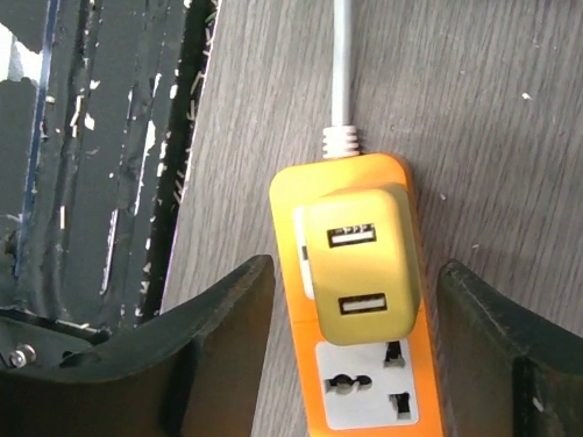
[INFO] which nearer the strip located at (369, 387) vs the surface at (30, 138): the strip located at (369, 387)
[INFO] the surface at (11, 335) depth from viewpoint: 0.244 metres
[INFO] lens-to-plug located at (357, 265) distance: 0.128 metres
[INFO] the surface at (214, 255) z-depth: 0.222 metres
